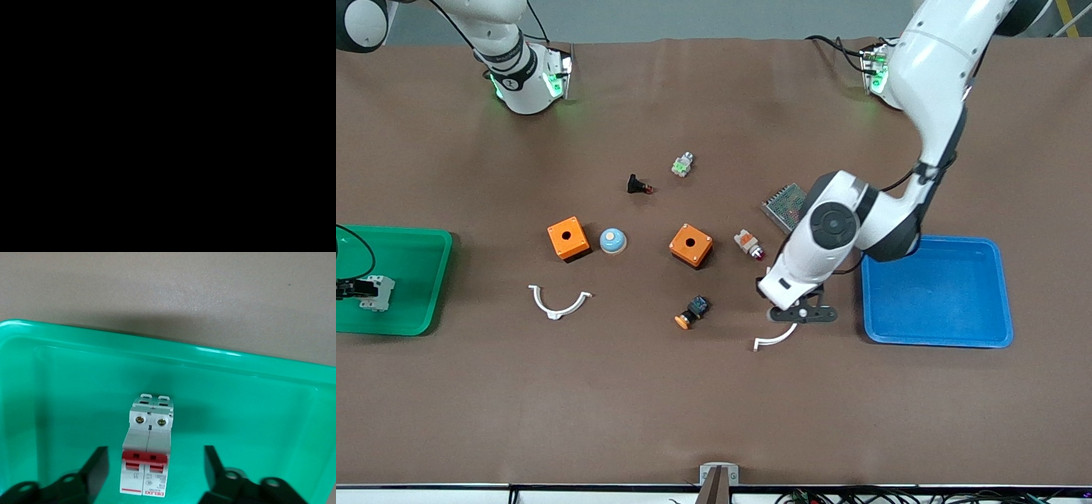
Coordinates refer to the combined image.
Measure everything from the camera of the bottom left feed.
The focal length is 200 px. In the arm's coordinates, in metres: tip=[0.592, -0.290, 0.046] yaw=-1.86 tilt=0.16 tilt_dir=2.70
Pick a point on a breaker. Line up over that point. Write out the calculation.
Breaker: at (148, 454)
Spot straight below the gripper: (155, 452)
Error right in the image: about -0.004 m
Error up in the image: about 0.010 m
Image right, in the arm's axes = (cos(yaw), sin(yaw)) = (cos(-1.86), sin(-1.86)) = (-0.285, -0.958)
Image up, in the arm's axes = (-sin(yaw), cos(yaw)) = (0.958, -0.285)
Move = error right * image right + error up * image up = -0.004 * (-0.285, -0.958) + 0.010 * (0.958, -0.285) = (0.011, 0.001) m
Target = tip + move = (0.592, -0.290) + (0.011, 0.001) = (0.603, -0.289) m
Length of the move = sqrt(0.011^2 + 0.001^2) = 0.011 m
Lined up to begin with (within 0.02 m)? 0.011 < 0.02, so yes
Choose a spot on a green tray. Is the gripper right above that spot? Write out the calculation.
Green tray: at (252, 365)
Spot straight below the gripper: (155, 452)
Error right in the image: about 0.081 m
Error up in the image: about 0.066 m
Image right, in the arm's axes = (cos(yaw), sin(yaw)) = (cos(-1.86), sin(-1.86)) = (-0.285, -0.958)
Image up, in the arm's axes = (-sin(yaw), cos(yaw)) = (0.958, -0.285)
Move = error right * image right + error up * image up = 0.081 * (-0.285, -0.958) + 0.066 * (0.958, -0.285) = (0.040, -0.096) m
Target = tip + move = (0.592, -0.290) + (0.040, -0.096) = (0.632, -0.386) m
Length of the move = sqrt(0.040^2 + (-0.096)^2) = 0.104 m
Lined up (within 0.02 m)? 0.104 >= 0.02, so no
